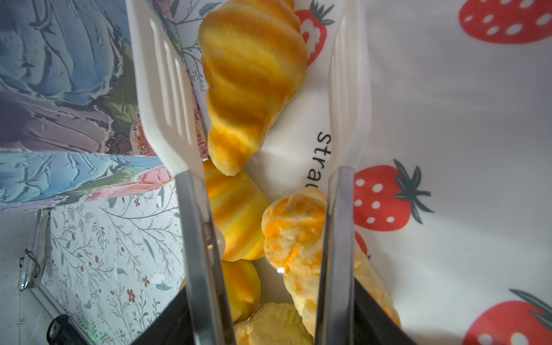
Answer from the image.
### In the end effector frame, what up/down move lines me up with the strawberry-print tray at pixel (x=453, y=186)? No need to be exact. Use a full sentence.
Measured in the wrist cam image, the strawberry-print tray at pixel (x=453, y=186)'s vertical distance from the end effector's aim line is 2 centimeters up.

### Gripper needs to go left or right to reach the strawberry-print tray at pixel (x=453, y=186)? Use a full sentence.
Compared with the jaws, the strawberry-print tray at pixel (x=453, y=186) is off to the right.

### Do you need to move left to be aligned with the striped golden croissant at pixel (x=251, y=43)? Reply YES or NO.
YES.

### how far forward must the claw go to be level with the striped golden croissant at pixel (x=251, y=43)
No need to be exact. Use a full sentence.
The remaining forward travel before the fingers are even with the striped golden croissant at pixel (x=251, y=43) is 8 centimeters.

